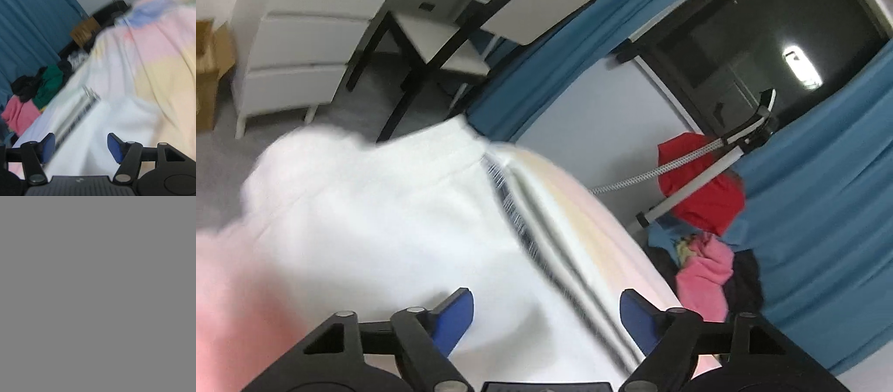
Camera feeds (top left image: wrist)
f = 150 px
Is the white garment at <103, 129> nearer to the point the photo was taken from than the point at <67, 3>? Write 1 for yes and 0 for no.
1

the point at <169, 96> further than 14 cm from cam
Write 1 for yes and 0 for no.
1

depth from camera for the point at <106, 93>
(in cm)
About 31.3 cm from the camera.

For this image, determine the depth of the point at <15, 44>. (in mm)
About 1419 mm.

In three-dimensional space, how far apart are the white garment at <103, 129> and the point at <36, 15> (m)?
Somewhere around 1.828 m.

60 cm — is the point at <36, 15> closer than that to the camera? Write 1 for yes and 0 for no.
0

